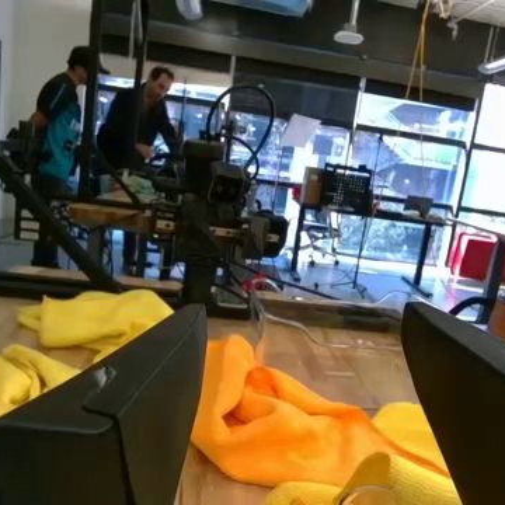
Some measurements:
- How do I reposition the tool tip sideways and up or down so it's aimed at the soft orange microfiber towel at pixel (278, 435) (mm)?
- left: 7 mm / down: 236 mm
